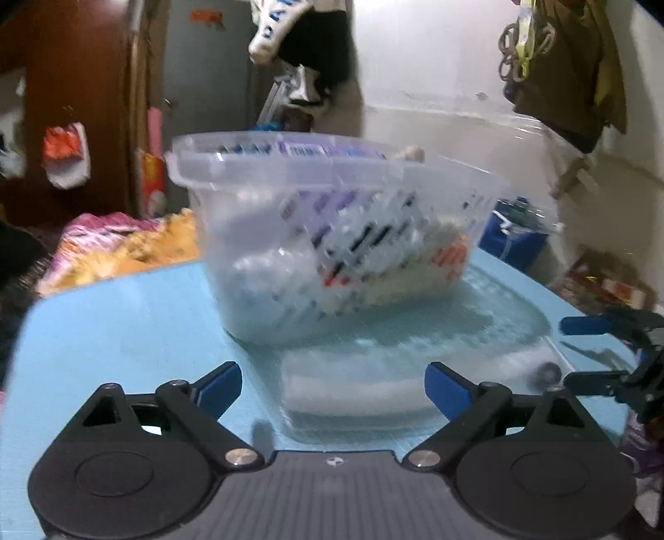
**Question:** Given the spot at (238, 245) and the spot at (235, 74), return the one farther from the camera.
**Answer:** Probably the spot at (235, 74).

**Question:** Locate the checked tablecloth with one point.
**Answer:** I can't answer that: there isn't a checked tablecloth in the photo.

